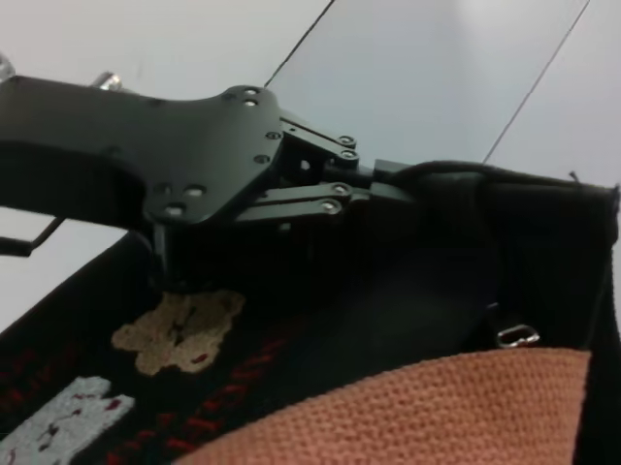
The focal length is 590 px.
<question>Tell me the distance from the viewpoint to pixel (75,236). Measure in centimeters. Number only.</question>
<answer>71.0</answer>
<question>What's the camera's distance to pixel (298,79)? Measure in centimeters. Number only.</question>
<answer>84.3</answer>
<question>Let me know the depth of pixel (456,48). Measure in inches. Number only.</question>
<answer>29.6</answer>
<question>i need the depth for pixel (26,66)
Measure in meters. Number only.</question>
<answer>0.702</answer>
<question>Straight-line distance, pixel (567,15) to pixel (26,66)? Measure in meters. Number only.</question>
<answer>0.646</answer>
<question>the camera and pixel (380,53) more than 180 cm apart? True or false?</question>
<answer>False.</answer>
